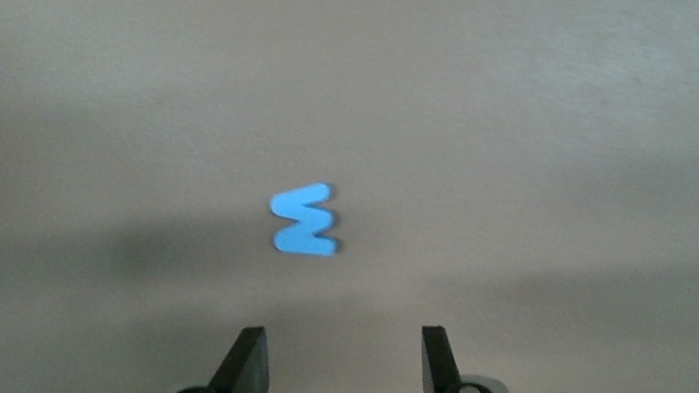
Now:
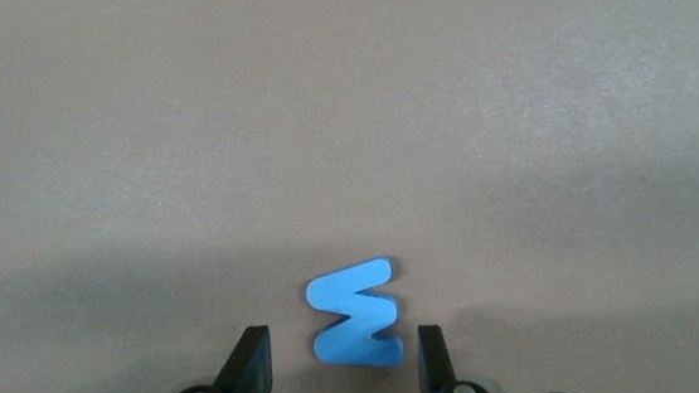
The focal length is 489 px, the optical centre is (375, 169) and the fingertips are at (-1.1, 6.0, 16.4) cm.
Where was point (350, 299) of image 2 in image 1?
[299, 209]
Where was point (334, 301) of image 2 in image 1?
[288, 210]
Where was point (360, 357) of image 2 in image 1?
[305, 248]
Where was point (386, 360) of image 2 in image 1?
[322, 251]
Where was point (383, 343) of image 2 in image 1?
[321, 240]
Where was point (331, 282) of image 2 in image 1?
[287, 197]
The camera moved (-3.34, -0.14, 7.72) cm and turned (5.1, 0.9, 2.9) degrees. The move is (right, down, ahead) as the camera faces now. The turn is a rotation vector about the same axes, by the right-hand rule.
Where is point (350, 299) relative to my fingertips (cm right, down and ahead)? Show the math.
In image 1: (299, 209)
Lens distortion: small
Corrected for the turn = (299, 209) rotated by (-5.1, -0.9, -2.9) degrees = (293, 257)
Parallax in x = 293 - 350 = -57 px
Pixels from centre = 293 - 375 = -82 px
Depth = (focal length * move right - pixels from centre * move ahead) / parallax = (489 * (-3.34) - (-82) * 7.72) / (-57) = (-1633.26 - (-633.04)) / (-57) = -1000.22 / (-57) = 17.5 cm
Right of the camera = (x - centre x) * depth / focal length = (350 - 375) * 17.5 / 489 = -0.9 cm
Down from the camera = (y - centre y) * depth / focal length = (299 - 169) * 17.5 / 489 = 4.7 cm
Offset = (right, down, depth) - fingertips = (-0.9, 4.7, 17.5) - (-1.1, 6.0, 16.4) = (0.2, -1.3, 1.1) cm
Between the fingers? maybe
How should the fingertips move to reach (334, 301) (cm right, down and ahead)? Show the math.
In image 1: (288, 210)
Lens distortion: small
Corrected for the turn = (288, 210) rotated by (-5.1, -0.9, -2.9) degrees = (282, 259)
Parallax in x = 282 - 334 = -52 px
Pixels from centre = 282 - 375 = -93 px
Depth = (focal length * move right - pixels from centre * move ahead) / parallax = (489 * (-3.34) - (-93) * 7.72) / (-52) = (-1633.26 - (-717.96)) / (-52) = -915.3 / (-52) = 17.6 cm
Right of the camera = (x - centre x) * depth / focal length = (334 - 375) * 17.6 / 489 = -1.5 cm
Down from the camera = (y - centre y) * depth / focal length = (301 - 169) * 17.6 / 489 = 4.8 cm
Offset = (right, down, depth) - fingertips = (-1.5, 4.8, 17.6) - (-1.1, 6.0, 16.4) = (-0.4, -1.2, 1.2) cm
Between the fingers? maybe
